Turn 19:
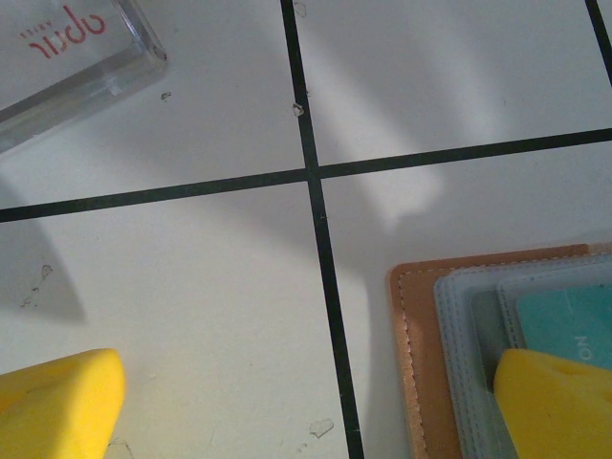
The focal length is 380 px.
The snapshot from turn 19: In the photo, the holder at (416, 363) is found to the right of the gripper.
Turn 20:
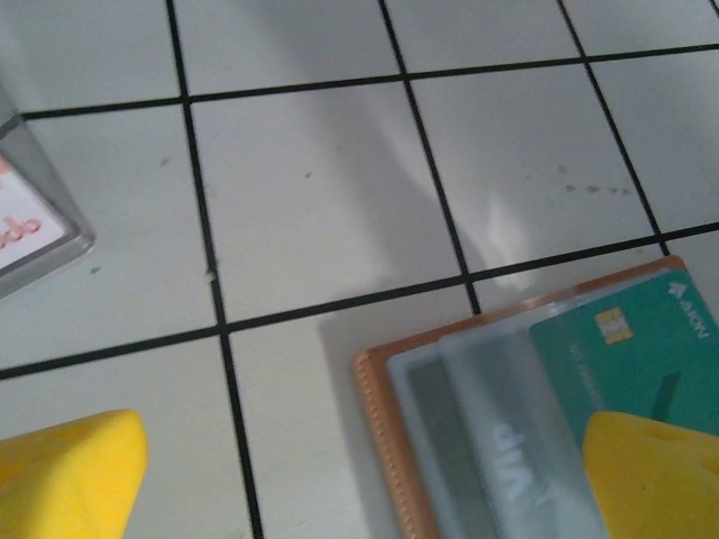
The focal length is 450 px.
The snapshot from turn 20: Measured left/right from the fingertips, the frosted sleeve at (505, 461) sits 5.3 cm to the right.
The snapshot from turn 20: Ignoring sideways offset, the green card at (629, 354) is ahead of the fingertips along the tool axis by 7.9 cm.
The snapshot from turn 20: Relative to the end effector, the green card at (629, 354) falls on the right.
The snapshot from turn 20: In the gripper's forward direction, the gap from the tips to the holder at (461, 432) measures 5.0 cm.
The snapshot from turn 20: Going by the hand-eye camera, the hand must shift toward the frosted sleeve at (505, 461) down.
